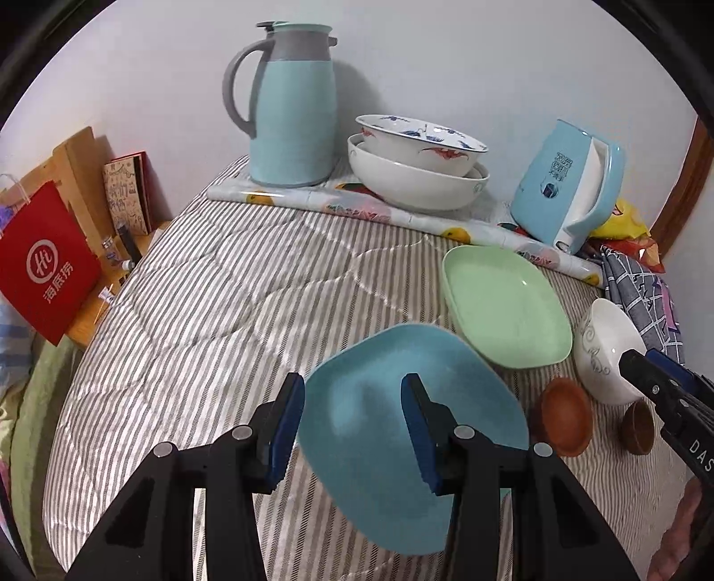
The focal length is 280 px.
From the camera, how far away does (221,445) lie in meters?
0.069

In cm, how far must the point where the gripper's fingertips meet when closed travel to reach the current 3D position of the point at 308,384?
4.9

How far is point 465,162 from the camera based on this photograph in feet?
0.880

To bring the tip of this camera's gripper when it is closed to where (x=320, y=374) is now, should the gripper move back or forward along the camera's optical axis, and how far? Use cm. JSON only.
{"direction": "forward", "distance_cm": 4.4}

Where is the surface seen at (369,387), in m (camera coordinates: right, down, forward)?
(0.012, 0.054, 0.189)

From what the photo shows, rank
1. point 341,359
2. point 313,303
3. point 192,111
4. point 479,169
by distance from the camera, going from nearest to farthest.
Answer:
point 341,359, point 313,303, point 479,169, point 192,111

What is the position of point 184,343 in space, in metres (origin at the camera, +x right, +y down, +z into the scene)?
(-0.144, 0.028, 0.203)

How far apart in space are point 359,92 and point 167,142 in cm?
42.3

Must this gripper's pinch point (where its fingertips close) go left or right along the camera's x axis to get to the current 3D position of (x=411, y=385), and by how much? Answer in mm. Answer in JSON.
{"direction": "right", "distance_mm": 24}

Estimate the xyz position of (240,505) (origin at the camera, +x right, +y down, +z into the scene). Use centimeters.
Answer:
(-2.7, 4.6, 5.0)

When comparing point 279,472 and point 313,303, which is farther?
point 313,303

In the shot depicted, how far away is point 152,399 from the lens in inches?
6.70

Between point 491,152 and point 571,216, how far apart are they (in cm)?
19.0

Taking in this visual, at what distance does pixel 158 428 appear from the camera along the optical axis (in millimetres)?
157

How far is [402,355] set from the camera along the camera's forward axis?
202mm

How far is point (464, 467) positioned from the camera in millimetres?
65

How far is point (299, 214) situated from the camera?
0.320 m

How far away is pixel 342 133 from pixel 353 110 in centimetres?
4.7

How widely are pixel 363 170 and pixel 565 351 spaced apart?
291 mm

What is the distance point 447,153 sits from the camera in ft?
0.826

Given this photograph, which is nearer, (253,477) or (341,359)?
(253,477)

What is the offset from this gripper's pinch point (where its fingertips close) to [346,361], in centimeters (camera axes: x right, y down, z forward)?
(-0.4, 0.0, 5.4)

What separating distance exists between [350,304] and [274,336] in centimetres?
7.2

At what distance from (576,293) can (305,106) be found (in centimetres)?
44.2

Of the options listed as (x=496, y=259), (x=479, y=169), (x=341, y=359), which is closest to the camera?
(x=341, y=359)

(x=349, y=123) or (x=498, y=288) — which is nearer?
(x=498, y=288)

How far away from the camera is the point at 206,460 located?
0.068 m
